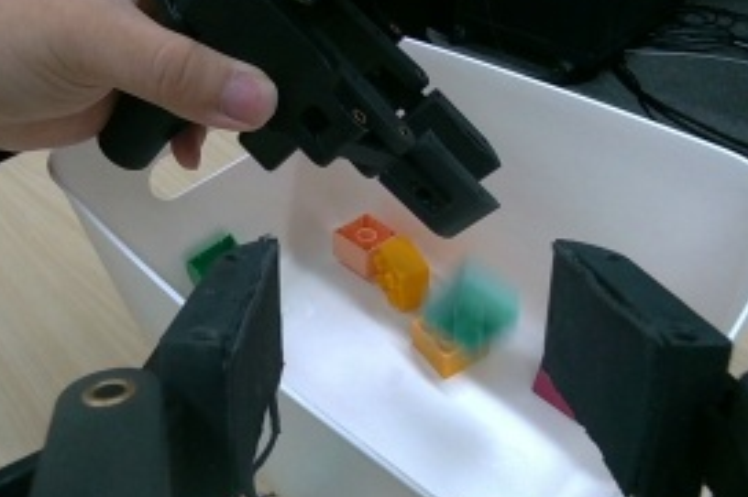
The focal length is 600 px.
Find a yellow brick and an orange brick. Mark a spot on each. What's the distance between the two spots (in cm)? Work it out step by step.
Yellow brick: at (402, 273), depth ~ 34.3 cm
Orange brick: at (364, 243), depth ~ 37.2 cm
Offset across the image ~ 2.8 cm
Depth offset = 37.2 - 34.3 = 2.9 cm
Distance = sqrt(offset across the image**2 + depth offset**2) = sqrt(2.8**2 + 2.9**2) = 4.0 cm
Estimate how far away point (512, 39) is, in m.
1.81
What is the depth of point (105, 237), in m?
0.22
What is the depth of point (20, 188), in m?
0.48
